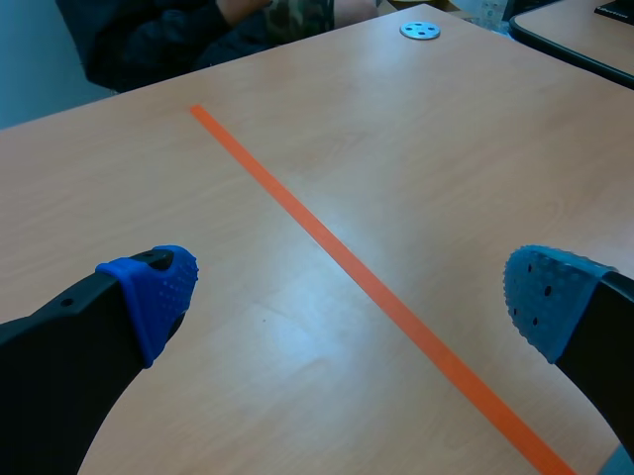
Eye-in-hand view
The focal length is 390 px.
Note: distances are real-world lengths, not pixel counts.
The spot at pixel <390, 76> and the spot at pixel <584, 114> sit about 27.3 cm from each other.
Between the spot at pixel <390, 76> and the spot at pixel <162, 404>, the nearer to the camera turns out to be the spot at pixel <162, 404>.
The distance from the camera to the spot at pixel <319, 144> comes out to 47.8 cm.
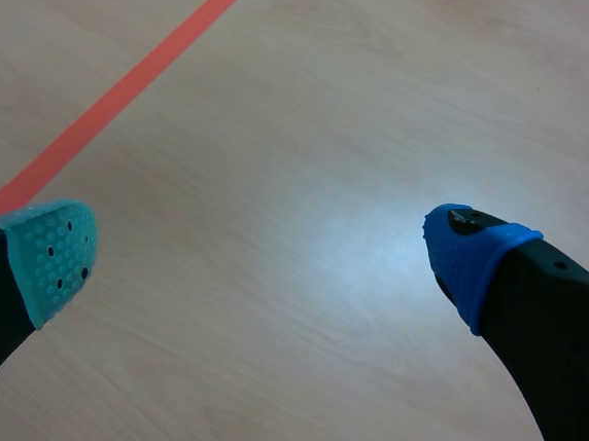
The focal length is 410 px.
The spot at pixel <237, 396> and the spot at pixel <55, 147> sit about 21.9 cm from each other.
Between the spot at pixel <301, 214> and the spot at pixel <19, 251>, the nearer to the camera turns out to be the spot at pixel <19, 251>.
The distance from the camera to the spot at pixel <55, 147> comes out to 29.3 cm.
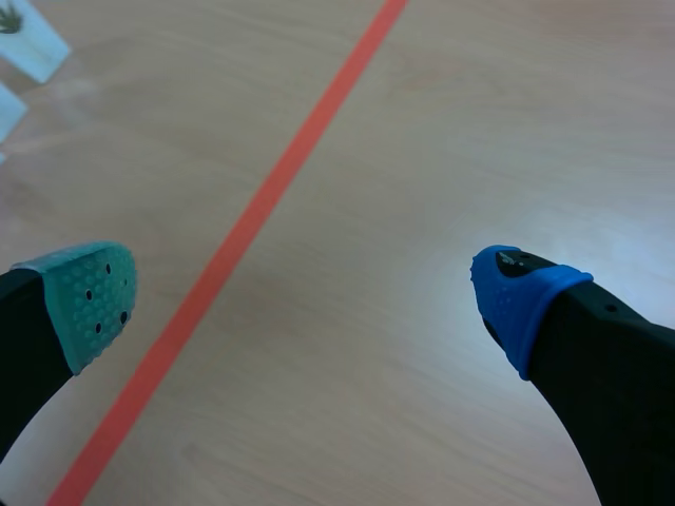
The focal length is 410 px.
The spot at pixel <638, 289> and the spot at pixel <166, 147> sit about 37.3 cm from each other.
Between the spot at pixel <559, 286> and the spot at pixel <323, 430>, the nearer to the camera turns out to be the spot at pixel <559, 286>.
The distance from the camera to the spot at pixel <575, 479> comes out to 21.7 cm.
